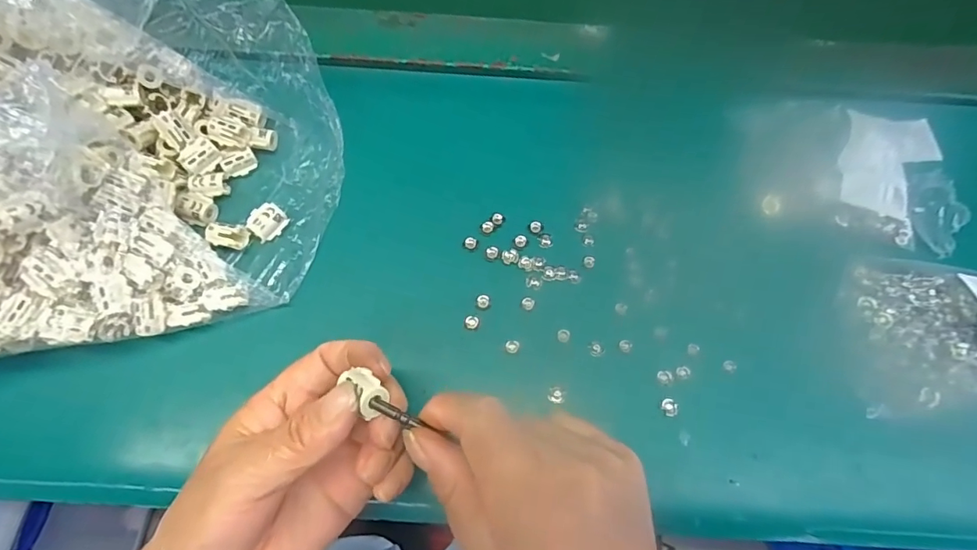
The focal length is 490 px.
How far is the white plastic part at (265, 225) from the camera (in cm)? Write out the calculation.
Endpoints: (279, 207), (253, 235)
True span ≈ 2.4 cm
Apparent span = sqrt((279 - 253)^2 + (235 - 207)^2) = 38 px
Distance = focal length * true span / apparent span = 490 * 2.4 / 38 = 30.9 cm
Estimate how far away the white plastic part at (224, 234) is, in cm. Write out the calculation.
Endpoints: (204, 234), (250, 238)
True span ≈ 2.8 cm
Apparent span = sqrt((250 - 204)^2 + (238 - 234)^2) = 46 px
Distance = focal length * true span / apparent span = 490 * 2.8 / 46 = 29.8 cm
